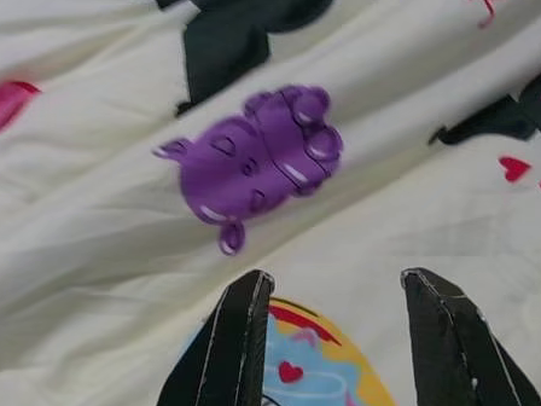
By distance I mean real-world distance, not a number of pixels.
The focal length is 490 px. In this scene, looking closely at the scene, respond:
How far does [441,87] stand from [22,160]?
11.39 inches

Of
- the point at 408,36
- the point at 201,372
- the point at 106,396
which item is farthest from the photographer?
the point at 408,36

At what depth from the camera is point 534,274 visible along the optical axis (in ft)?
0.974

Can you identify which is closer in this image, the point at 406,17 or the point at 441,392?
the point at 441,392

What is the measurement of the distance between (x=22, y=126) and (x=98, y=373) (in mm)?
178

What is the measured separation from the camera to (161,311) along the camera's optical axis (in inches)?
11.16

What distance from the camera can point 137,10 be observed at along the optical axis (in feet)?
1.324

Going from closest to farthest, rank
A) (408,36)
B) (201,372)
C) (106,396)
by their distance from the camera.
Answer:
(201,372) → (106,396) → (408,36)

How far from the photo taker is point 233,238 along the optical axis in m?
0.301

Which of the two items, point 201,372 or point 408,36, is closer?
point 201,372

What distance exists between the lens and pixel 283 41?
0.370 meters

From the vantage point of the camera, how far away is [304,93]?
0.993 ft

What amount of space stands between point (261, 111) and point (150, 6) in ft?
0.573

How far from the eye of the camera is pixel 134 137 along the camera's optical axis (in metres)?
0.338

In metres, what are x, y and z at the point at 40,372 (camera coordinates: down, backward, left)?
(0.093, -0.271, 0.125)

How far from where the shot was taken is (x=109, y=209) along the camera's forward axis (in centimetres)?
28.1

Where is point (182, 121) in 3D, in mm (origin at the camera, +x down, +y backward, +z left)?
(-51, -321, 55)

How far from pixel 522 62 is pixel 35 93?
14.34 inches

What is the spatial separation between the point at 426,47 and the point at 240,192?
0.543 ft

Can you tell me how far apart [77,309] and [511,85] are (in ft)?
1.134

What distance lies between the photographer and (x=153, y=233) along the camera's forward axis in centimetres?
28.3

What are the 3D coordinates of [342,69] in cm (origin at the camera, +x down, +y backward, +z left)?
(-8.5, -31.6, -4.6)

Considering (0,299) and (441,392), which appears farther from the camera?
(0,299)
